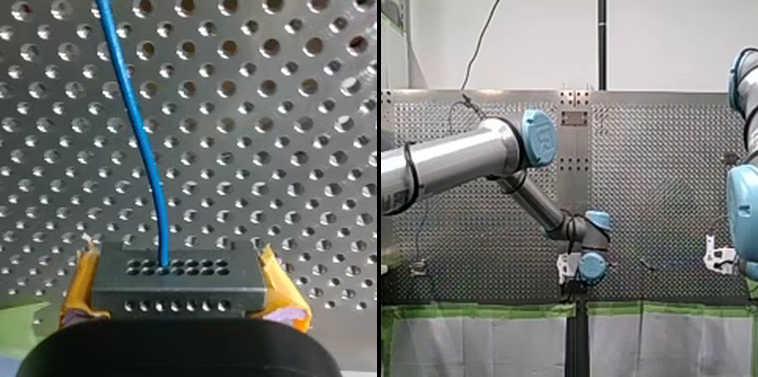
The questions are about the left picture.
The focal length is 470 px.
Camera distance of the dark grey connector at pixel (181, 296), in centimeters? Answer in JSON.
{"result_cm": 10.9}
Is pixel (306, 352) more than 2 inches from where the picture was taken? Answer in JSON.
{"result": true}
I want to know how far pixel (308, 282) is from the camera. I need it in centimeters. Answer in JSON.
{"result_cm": 31.0}
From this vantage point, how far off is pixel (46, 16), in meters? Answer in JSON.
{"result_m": 0.233}
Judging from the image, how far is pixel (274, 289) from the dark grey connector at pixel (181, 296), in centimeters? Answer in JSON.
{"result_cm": 2.3}
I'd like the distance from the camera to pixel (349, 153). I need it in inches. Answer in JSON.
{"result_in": 10.2}
